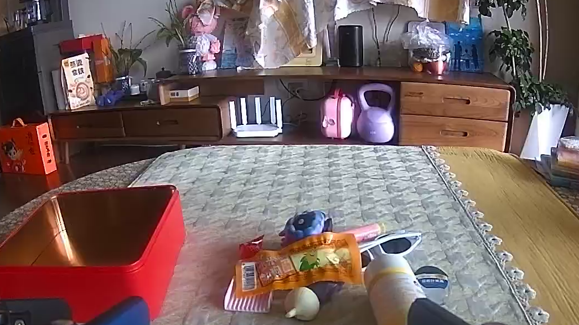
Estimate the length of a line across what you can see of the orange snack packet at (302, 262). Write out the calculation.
True size ≈ 12.4 cm
Opposite edges: (235, 270), (360, 256)
Size in the image = √((360 − 235)² + (270 − 256)²) = 126 px
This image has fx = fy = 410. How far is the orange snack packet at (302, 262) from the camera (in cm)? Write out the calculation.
Depth = focal length × true size ÷ size in the image = 410 × 12.4 ÷ 126 = 40.3 cm
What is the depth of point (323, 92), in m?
2.122
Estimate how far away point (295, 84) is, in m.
2.149
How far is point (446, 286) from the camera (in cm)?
36.2
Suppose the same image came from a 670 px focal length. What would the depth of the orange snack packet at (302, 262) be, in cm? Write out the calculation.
Depth = focal length × true size ÷ size in the image = 670 × 12.4 ÷ 126 = 65.9 cm
